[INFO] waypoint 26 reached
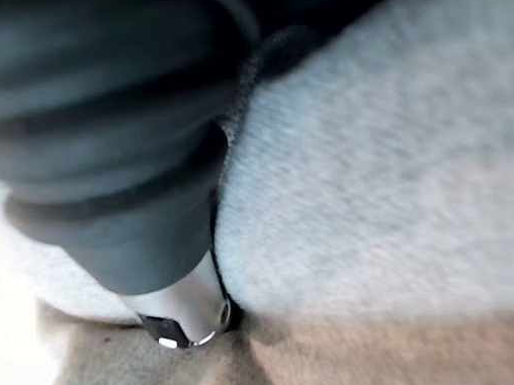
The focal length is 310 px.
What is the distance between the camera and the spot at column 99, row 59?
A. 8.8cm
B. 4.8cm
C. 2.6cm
A.
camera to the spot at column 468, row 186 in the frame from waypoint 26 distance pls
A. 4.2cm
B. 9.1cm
B.
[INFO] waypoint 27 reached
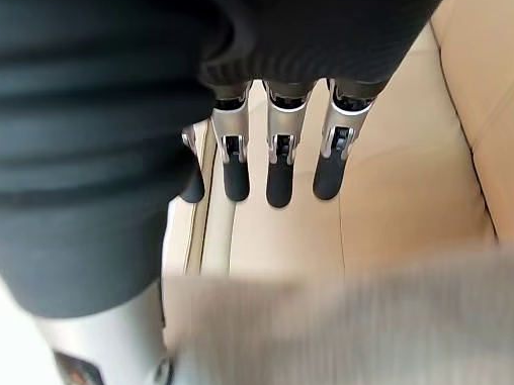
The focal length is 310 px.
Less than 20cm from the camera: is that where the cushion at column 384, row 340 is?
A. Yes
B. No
A.
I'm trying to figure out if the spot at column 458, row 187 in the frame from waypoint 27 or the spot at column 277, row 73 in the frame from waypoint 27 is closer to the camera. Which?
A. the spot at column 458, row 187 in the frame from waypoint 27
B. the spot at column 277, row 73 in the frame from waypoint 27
B.
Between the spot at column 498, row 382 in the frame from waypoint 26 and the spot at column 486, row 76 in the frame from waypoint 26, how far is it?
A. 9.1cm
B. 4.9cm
A.
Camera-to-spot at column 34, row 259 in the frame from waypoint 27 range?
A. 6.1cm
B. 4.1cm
A.
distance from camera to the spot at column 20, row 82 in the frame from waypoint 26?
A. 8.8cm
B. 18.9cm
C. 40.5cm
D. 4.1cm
A.
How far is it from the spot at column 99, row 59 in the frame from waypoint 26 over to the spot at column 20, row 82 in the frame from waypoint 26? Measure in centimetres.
2.3cm
